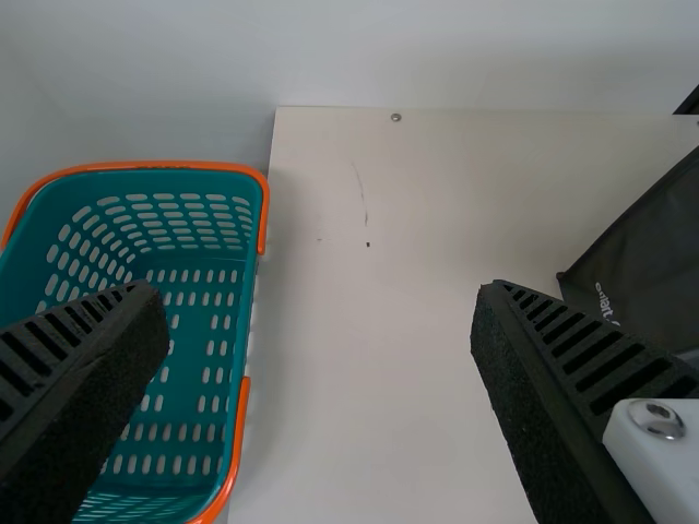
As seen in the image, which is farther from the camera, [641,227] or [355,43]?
[355,43]

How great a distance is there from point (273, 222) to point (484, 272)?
0.835 feet

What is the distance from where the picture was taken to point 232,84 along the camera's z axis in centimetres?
57.4

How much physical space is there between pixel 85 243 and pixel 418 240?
40.2cm

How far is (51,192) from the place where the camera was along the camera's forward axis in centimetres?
45.0

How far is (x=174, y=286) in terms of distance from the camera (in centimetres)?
62.3

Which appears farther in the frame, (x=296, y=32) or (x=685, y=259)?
(x=296, y=32)

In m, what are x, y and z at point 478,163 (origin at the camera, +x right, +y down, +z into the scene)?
(0.171, -0.121, 0.561)

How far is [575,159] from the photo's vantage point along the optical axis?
56.7cm

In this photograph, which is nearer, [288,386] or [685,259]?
[685,259]

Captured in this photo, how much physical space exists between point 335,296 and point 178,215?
0.254 metres

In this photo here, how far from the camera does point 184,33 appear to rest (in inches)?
20.04

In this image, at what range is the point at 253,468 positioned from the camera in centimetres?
39.1

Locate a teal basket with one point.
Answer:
(208, 328)

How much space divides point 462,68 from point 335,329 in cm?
37.2

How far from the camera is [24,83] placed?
0.547 meters

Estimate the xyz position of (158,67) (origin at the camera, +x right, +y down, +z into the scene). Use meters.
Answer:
(-0.248, -0.244, 0.549)

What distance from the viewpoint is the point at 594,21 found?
494 mm
